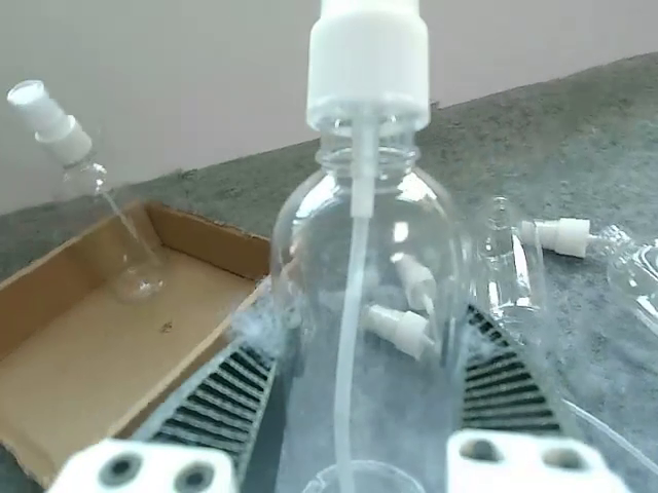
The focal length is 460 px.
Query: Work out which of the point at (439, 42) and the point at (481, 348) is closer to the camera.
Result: The point at (481, 348).
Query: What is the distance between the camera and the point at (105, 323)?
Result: 30.9 centimetres.
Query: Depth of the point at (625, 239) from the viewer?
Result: 26.0 centimetres.
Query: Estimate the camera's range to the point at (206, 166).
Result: 46.5 centimetres.
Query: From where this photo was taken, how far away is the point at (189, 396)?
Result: 9.7 centimetres.
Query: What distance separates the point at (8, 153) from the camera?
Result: 41.4 centimetres.
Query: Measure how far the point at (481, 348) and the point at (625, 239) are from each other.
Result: 20.8 centimetres.
